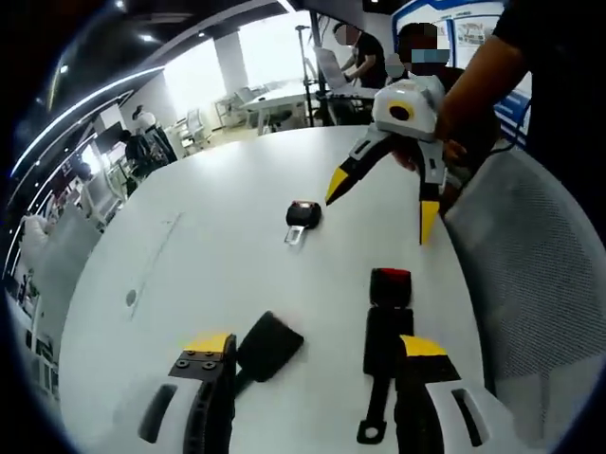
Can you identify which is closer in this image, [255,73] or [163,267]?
[163,267]

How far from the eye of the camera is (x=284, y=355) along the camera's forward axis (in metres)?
0.184

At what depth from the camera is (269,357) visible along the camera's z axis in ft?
0.582

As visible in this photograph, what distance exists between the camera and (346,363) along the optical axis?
7.07 inches

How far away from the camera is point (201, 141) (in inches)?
137.18

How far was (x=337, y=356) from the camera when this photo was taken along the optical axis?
0.187 m

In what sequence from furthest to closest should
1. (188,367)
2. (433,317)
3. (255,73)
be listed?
(255,73) → (433,317) → (188,367)

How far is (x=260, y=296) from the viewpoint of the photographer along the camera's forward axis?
0.258m

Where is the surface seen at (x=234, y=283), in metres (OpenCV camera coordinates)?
(-0.102, 0.083, 0.278)

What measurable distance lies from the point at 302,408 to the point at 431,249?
276 mm

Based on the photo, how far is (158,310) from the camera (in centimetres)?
26.4

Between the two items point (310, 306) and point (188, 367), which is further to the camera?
point (310, 306)

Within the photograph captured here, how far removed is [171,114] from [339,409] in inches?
213.14

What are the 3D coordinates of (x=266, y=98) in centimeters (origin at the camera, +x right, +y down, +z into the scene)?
(-39.5, -137.7, 180.2)

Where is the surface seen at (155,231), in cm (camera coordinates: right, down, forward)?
(-38.9, 0.5, 42.4)

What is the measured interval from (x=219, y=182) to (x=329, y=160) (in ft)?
0.975

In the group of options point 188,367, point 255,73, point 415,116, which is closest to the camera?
point 188,367

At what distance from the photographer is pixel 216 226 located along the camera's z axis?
1.242 feet

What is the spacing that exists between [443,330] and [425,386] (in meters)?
0.188

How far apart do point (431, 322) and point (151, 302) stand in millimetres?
450

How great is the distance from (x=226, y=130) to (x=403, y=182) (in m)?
4.383

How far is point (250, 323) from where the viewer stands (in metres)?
0.232

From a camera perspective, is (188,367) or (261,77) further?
(261,77)
